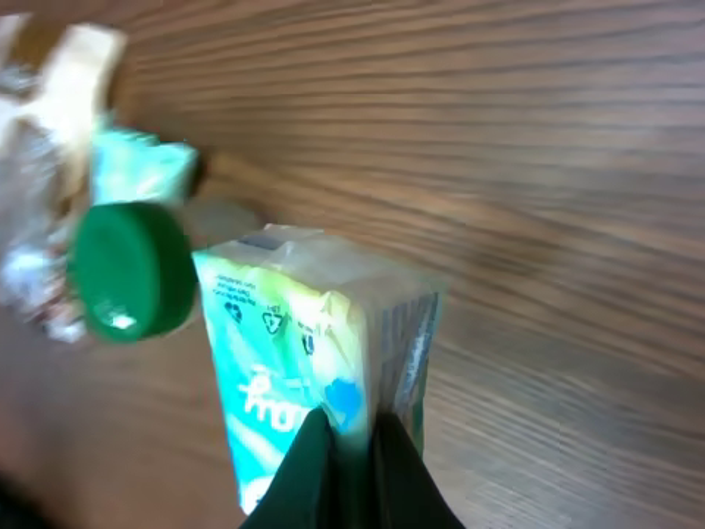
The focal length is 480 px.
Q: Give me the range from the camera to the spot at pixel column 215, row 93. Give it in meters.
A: Roughly 0.28 meters from the viewpoint.
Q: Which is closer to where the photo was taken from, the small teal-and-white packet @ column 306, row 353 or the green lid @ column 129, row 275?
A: The small teal-and-white packet sits closer.
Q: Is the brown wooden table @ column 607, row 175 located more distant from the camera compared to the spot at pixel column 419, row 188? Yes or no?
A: no
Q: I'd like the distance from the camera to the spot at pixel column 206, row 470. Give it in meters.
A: I'd say 0.34 meters.
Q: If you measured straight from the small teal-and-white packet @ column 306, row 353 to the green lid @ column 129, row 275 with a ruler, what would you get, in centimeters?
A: It comes to 15 centimeters.
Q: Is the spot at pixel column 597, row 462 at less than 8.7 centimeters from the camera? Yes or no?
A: no
